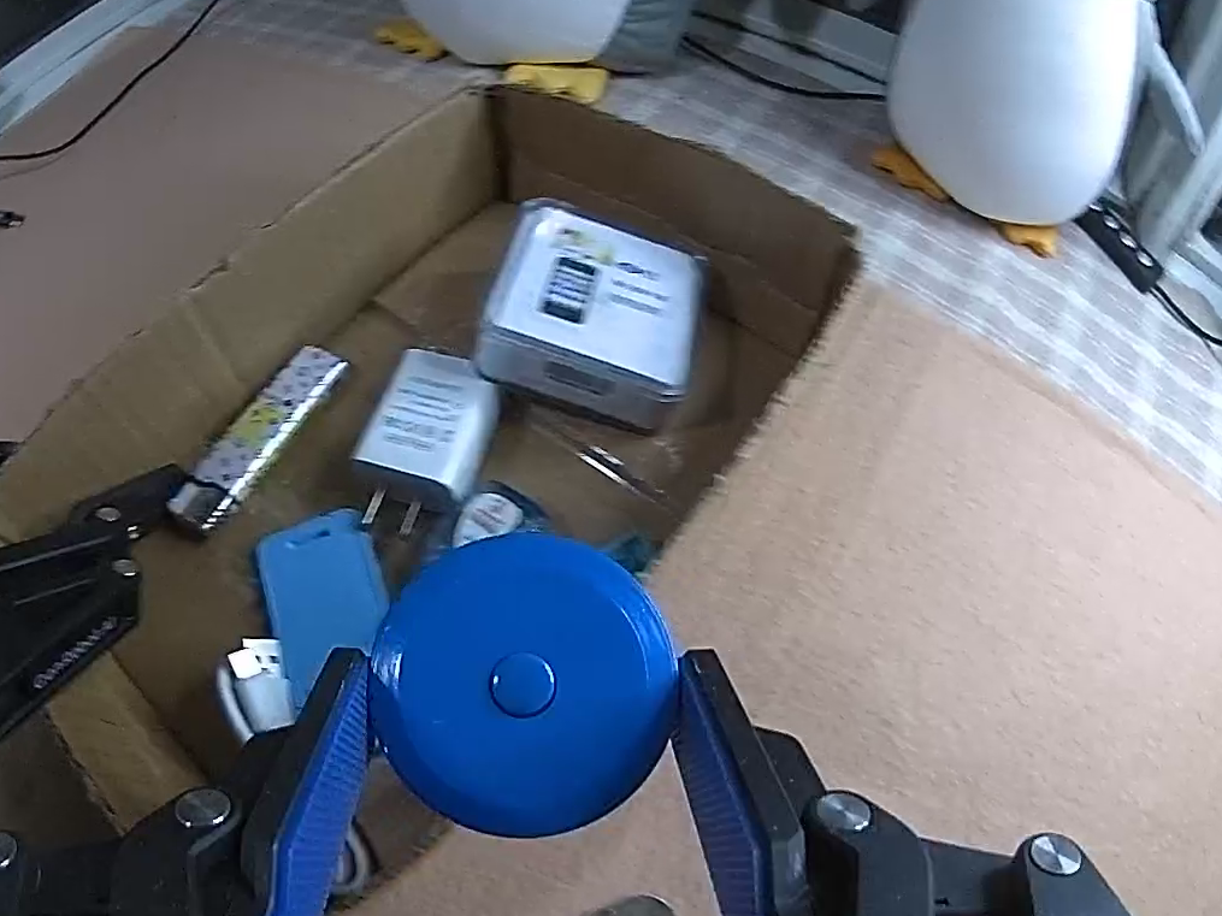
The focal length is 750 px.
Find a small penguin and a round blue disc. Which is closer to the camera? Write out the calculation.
Small penguin: pixel (1028, 60), depth ≈ 22.2 cm
Round blue disc: pixel (526, 669), depth ≈ 11.0 cm
Comparison: 11.0 < 22.2
Closer: round blue disc
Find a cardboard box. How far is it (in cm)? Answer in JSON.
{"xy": [385, 261], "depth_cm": 28.6}
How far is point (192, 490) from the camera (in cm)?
23.9
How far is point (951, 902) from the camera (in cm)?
6.2
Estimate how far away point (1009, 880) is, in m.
0.063
